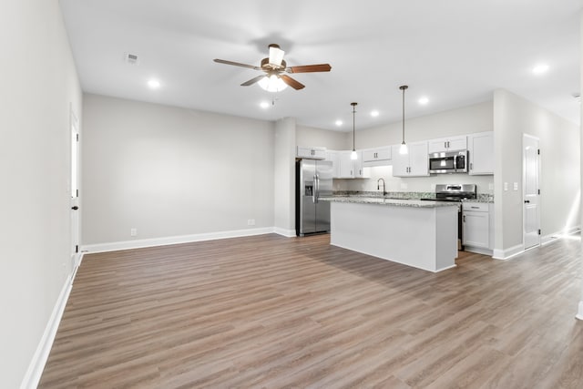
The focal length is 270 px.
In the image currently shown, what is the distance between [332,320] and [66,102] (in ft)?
11.9

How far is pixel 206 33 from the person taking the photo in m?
2.98

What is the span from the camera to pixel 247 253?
489cm

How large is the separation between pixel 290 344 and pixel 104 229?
4.49 meters

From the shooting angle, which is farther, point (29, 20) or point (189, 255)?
point (189, 255)

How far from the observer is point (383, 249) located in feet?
14.9

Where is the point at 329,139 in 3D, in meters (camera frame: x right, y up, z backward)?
(1.10, 1.60, -7.96)

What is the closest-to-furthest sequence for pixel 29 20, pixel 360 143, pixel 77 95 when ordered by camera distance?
pixel 29 20 < pixel 77 95 < pixel 360 143

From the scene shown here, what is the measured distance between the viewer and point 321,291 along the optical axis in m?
3.16

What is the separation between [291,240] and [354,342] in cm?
394

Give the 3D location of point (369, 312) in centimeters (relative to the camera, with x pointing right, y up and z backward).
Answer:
(75, -114, -262)

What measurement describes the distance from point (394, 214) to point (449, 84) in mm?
2291

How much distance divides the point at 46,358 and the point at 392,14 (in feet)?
13.2

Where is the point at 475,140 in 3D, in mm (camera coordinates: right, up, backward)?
(3505, 1021, -5176)

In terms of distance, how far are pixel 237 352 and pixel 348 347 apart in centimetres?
83

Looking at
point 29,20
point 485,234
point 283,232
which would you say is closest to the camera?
point 29,20

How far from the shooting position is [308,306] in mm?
2766

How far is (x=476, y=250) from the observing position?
16.6 ft

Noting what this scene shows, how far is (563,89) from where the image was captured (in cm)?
452

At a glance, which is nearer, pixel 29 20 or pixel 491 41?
pixel 29 20

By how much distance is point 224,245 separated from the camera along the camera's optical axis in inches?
218

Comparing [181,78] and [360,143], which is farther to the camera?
[360,143]

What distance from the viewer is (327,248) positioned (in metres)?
5.34
